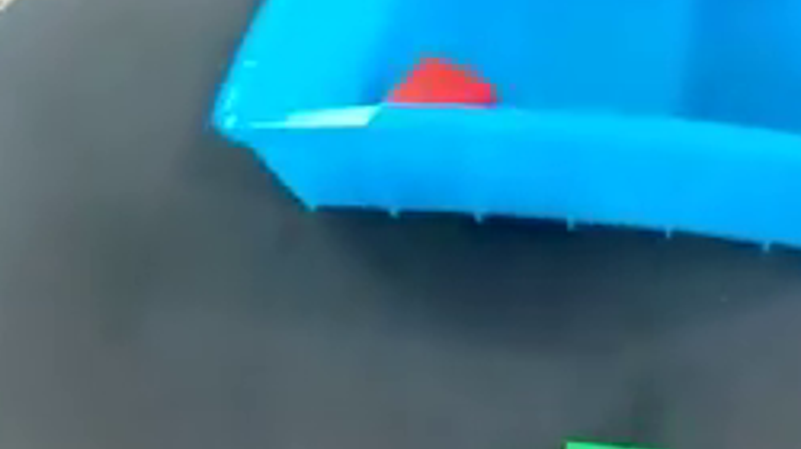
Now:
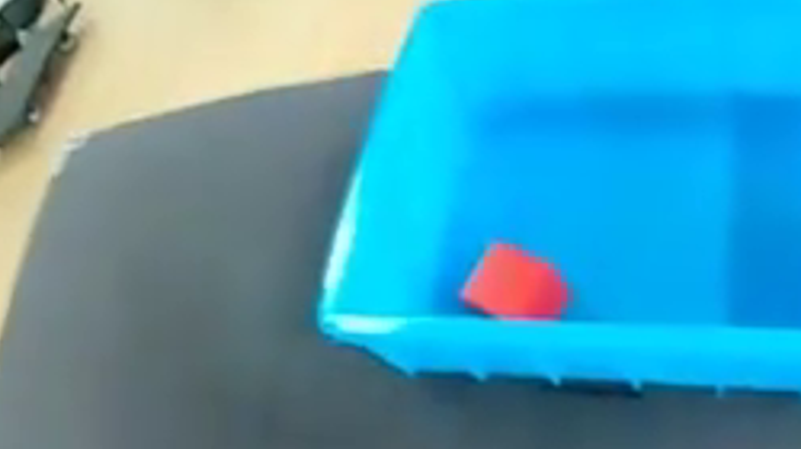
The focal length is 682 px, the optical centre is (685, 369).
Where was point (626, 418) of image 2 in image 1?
[554, 260]
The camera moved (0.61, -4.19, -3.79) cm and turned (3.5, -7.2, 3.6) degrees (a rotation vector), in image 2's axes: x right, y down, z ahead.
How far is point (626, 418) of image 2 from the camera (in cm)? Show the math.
Same point in image 1: (554, 260)
Lens distortion: small
Corrected for the turn = (554, 260) rotated by (-3.5, 7.2, -3.6) degrees = (637, 309)
Disparity in y = 309 - 418 = -109 px
Pixels from centre = 309 - 369 = -60 px
Depth = (focal length * move down - pixels from centre * move ahead) / disparity = (682 * (-4.19) - (-60) * (-3.79)) / (-109) = (-2857.58 - 227.4) / (-109) = -3084.98 / (-109) = 28.3 cm
